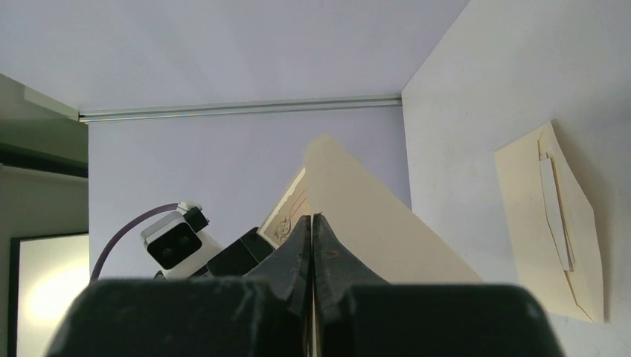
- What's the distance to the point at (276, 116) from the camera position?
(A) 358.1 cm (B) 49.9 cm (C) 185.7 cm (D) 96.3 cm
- D
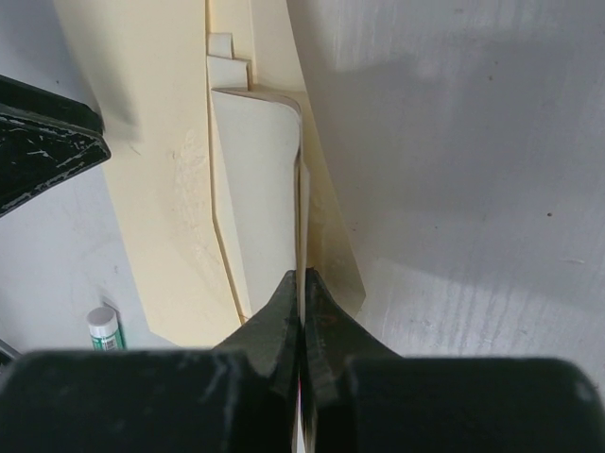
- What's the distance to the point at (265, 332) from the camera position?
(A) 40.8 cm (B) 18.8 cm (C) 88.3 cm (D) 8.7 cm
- D
